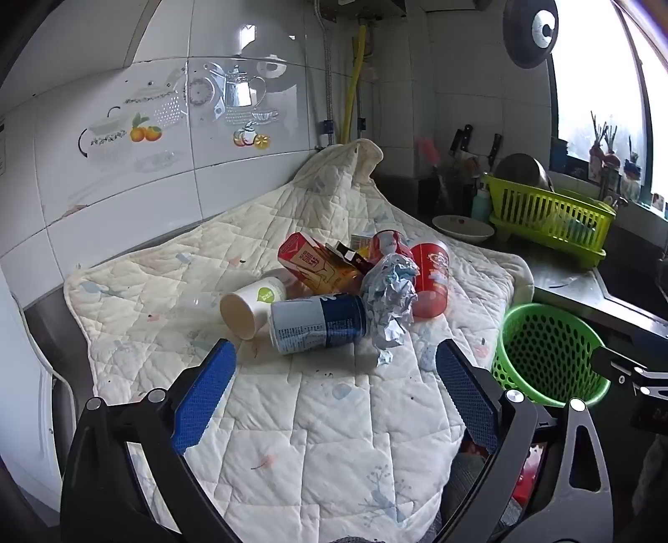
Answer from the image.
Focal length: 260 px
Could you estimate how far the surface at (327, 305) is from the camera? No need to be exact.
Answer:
29 centimetres
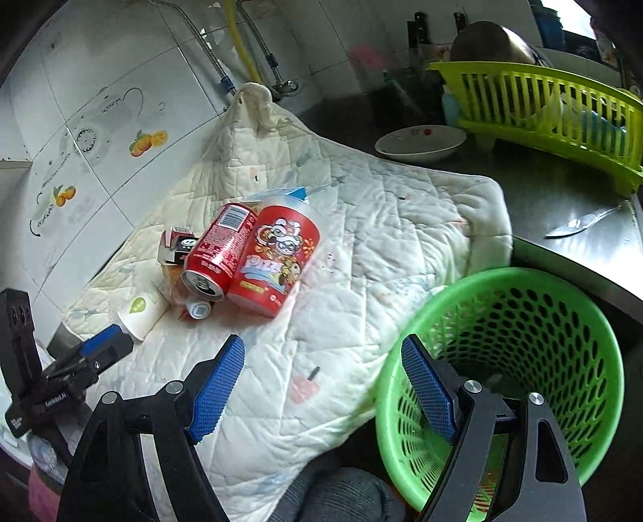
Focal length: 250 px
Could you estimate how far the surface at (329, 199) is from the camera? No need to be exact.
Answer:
39 centimetres
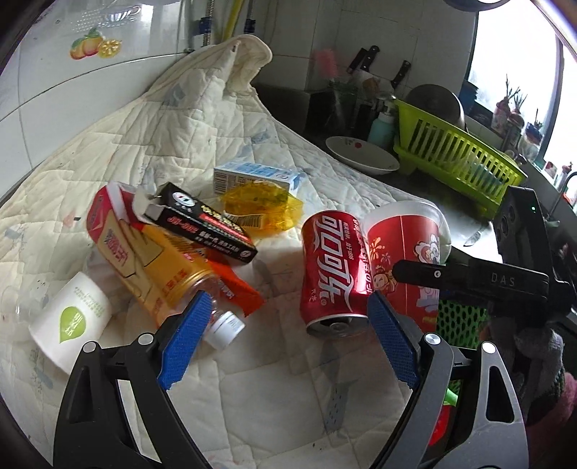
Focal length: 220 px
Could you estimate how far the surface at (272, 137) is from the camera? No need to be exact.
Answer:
42 centimetres
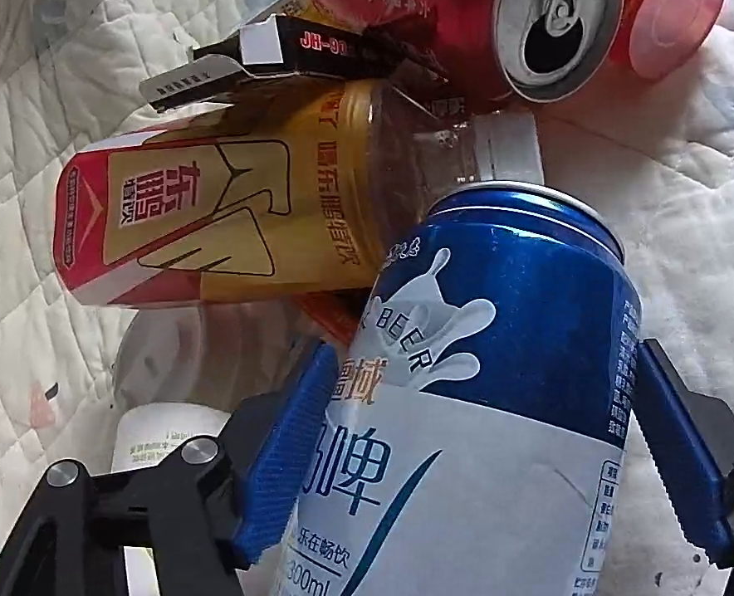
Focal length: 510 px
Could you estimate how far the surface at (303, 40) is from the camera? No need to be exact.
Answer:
12 centimetres
